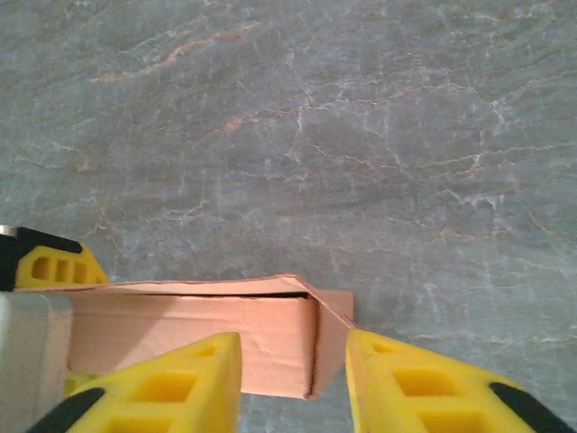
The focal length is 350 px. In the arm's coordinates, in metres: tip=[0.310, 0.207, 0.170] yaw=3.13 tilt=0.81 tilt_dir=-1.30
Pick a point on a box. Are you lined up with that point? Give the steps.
Box: pixel (180, 329)
Where the gripper would land if lowered vertically: (328, 340)
Offset right in the image ≈ -0.065 m
Offset up in the image ≈ 0.004 m
Image right, in the arm's axes = (cos(yaw), sin(yaw)) = (cos(3.13), sin(3.13)) = (-1.000, 0.012)
Image up, in the arm's axes = (-sin(yaw), cos(yaw)) = (-0.012, -1.000)
Move = offset right · image right + offset up · image up = -0.065 · (-1.000, 0.012) + 0.004 · (-0.012, -1.000) = (0.065, -0.005) m
New position = tip + move = (0.310, 0.207) + (0.065, -0.005) = (0.375, 0.202) m
Length of the move = √(0.065² + (-0.005)²) = 0.065 m
Lined up (within 0.02 m)? 0.065 ≥ 0.02, so no
